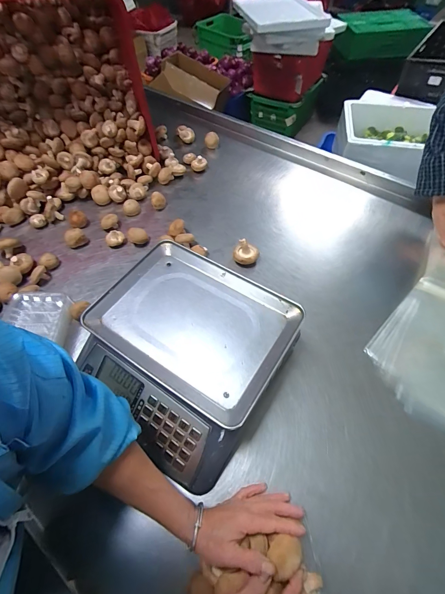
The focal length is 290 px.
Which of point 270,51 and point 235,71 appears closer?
point 270,51

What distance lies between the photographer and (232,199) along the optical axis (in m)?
0.840

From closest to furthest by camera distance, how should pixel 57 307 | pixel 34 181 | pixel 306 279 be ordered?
pixel 57 307
pixel 306 279
pixel 34 181

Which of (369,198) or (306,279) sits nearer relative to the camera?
(306,279)

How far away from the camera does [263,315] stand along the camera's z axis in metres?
0.517

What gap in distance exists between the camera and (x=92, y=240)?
754mm

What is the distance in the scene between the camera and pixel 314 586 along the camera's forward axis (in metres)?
0.381

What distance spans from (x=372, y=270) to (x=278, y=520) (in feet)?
1.820

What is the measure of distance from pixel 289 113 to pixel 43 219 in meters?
1.962

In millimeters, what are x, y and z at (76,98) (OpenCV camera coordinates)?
(-404, -550, 806)

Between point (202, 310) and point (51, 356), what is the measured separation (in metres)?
0.271

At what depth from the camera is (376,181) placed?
85.2 cm

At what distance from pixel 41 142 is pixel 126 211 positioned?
29.4cm

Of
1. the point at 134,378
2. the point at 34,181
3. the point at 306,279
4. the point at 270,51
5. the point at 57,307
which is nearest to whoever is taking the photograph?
the point at 134,378

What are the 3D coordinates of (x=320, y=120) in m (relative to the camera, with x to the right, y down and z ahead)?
(0.806, -1.452, 2.397)

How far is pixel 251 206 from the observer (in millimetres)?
823

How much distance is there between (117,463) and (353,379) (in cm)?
43.4

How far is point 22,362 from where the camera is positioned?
9.21 inches

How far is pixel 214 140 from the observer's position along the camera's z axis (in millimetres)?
955

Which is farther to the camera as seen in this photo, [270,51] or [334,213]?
[270,51]

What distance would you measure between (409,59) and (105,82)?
1.843 metres

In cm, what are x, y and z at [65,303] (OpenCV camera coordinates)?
(-33.4, 1.5, 61.9)

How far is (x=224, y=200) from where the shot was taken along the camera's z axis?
838 mm
